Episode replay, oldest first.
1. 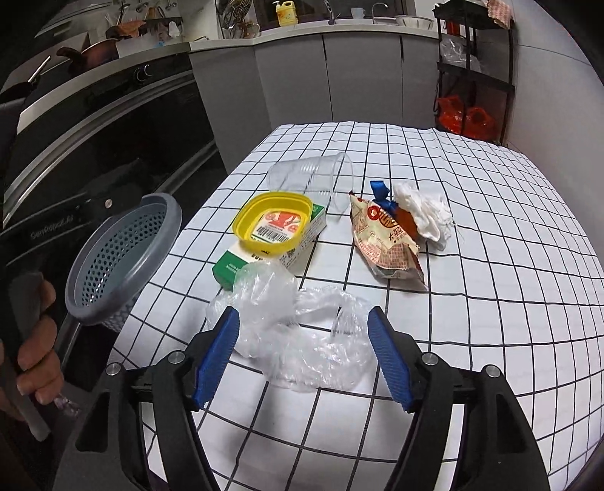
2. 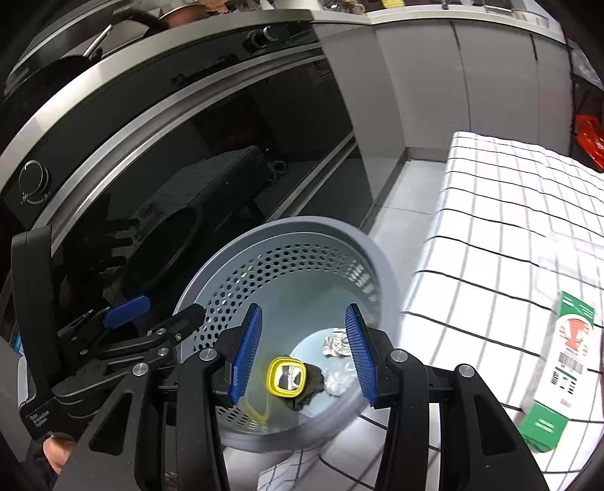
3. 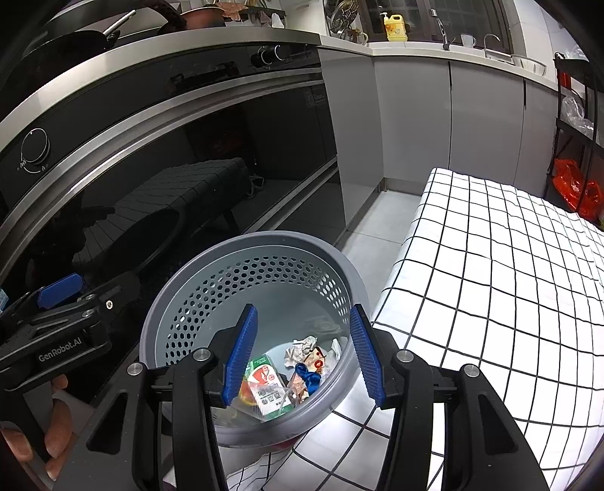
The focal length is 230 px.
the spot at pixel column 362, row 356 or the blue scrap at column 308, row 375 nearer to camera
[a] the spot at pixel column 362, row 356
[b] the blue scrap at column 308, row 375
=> a
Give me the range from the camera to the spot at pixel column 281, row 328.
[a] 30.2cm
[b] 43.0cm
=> b
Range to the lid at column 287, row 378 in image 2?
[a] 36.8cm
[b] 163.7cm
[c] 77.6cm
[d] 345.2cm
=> a
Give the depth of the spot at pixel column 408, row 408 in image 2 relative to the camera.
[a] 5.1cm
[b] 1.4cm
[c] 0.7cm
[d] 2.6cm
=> a
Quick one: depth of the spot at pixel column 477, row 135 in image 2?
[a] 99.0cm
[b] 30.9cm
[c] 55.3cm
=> b
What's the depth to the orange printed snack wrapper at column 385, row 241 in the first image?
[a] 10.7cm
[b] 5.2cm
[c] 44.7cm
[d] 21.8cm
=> d
